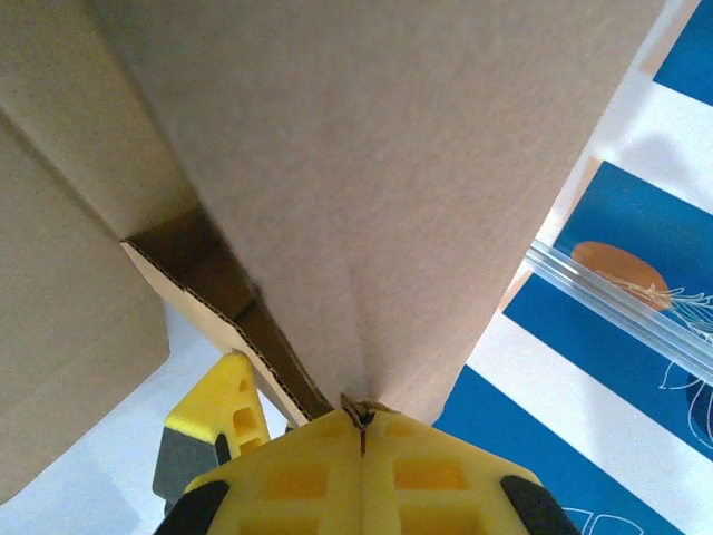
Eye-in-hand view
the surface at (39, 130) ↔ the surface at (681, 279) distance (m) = 0.72
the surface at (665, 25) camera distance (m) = 0.37
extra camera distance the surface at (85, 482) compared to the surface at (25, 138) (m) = 0.15
